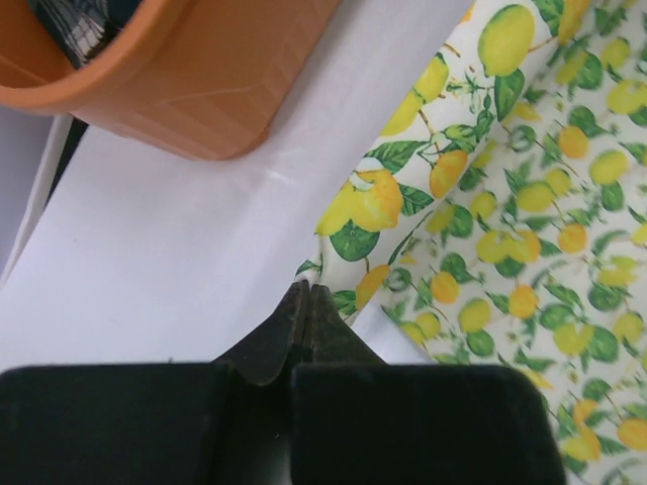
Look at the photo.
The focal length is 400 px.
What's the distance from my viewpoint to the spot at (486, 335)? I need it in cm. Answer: 27.2 centimetres
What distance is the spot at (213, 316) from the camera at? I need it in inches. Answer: 13.2 inches
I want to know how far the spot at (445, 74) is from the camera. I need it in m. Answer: 0.159 metres
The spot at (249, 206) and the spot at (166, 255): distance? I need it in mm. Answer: 89 millimetres
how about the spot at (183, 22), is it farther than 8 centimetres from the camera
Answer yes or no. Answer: yes
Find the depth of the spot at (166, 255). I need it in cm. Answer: 35.0 centimetres
